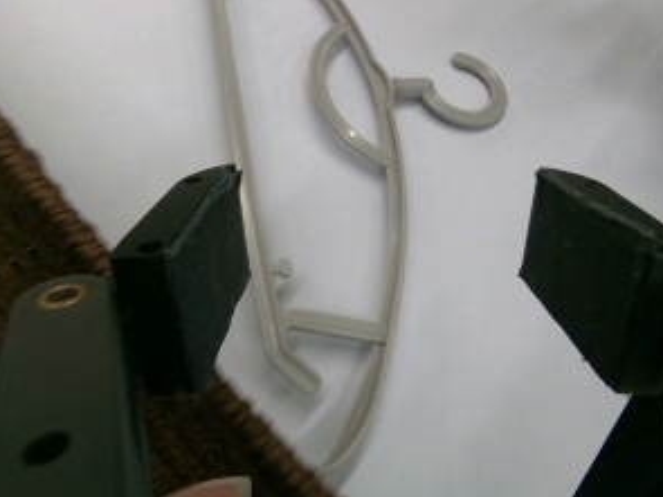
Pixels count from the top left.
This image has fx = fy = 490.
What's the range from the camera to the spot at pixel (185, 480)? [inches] Roughly 8.1 inches
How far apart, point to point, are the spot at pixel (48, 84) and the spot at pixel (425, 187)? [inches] Roughly 9.0 inches
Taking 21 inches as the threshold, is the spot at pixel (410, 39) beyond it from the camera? No
